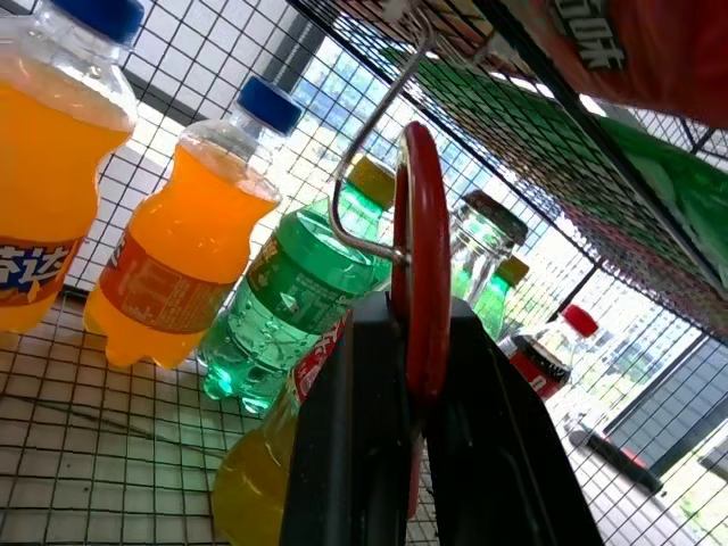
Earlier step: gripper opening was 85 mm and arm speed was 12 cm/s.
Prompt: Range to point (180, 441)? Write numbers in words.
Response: two hundred thirty millimetres

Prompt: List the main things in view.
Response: Drink bottles, wire mesh basket, red packet, gripper, red object with a metal hook

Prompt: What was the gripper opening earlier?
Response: 85 mm

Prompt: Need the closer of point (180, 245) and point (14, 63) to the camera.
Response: point (14, 63)

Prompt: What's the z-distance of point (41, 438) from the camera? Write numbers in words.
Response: one hundred eighty-eight millimetres

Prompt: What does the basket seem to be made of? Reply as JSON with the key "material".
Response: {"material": "metal wire"}

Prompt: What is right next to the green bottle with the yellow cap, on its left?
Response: An orange drink bottle with a blue cap is next to it on the left.

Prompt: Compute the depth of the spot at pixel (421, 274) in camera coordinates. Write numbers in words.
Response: sixty-two millimetres

